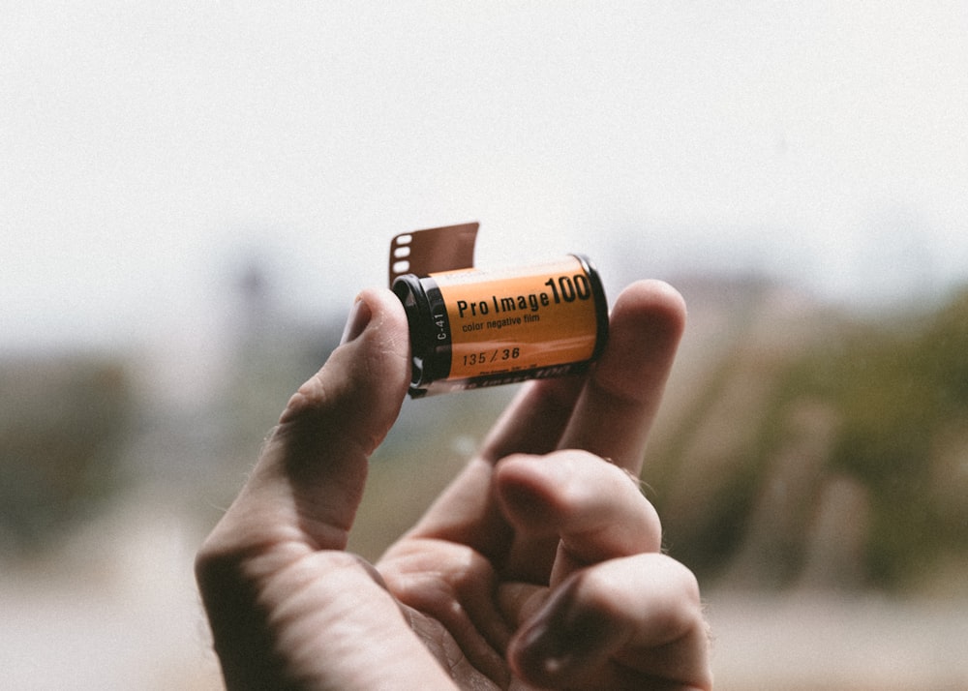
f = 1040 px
Find the depth of the brown film negative. A rough figure will do. -> approximately 26 centimeters
How long does the 35mm film canister measure from end to end? A rough figure will do. -> approximately 5 centimeters
Does the 35mm film canister have a width larger than 4.1 centimeters? Reply YES or NO. -> NO
